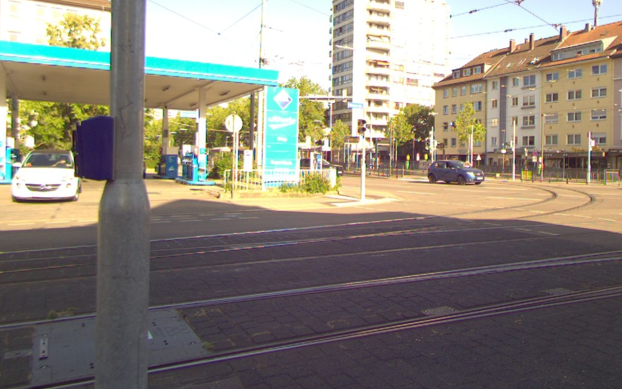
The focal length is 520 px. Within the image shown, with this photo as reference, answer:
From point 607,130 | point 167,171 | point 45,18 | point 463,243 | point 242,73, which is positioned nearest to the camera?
point 463,243

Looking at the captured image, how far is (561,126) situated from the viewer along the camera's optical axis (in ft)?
218

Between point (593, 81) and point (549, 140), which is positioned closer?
point (593, 81)

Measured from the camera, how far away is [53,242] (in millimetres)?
8218

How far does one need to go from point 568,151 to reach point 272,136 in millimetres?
57875

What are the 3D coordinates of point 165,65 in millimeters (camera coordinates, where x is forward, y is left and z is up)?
(22020, 6020, 5183)

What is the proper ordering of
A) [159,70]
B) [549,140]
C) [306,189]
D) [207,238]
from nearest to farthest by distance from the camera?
[207,238] → [306,189] → [159,70] → [549,140]

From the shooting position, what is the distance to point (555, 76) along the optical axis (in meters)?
66.9

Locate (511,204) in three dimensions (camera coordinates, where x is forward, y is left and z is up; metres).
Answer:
(15.12, -5.95, -0.30)

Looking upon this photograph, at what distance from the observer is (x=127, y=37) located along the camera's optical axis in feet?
5.75

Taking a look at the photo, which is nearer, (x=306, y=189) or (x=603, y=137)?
(x=306, y=189)

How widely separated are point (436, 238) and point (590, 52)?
64.8 metres

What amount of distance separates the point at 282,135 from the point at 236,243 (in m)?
12.0

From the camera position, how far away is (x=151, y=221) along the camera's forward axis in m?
11.7

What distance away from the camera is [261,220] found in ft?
38.0

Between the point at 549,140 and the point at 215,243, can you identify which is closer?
the point at 215,243

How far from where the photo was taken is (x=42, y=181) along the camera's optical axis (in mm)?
15912

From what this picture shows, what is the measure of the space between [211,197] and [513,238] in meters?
10.4

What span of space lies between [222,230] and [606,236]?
22.6ft

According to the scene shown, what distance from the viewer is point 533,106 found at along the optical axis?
232 ft

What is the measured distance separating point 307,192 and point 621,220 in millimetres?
10819

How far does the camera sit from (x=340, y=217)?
475 inches

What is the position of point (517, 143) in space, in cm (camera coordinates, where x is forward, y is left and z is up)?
(7311, -2987, 707)
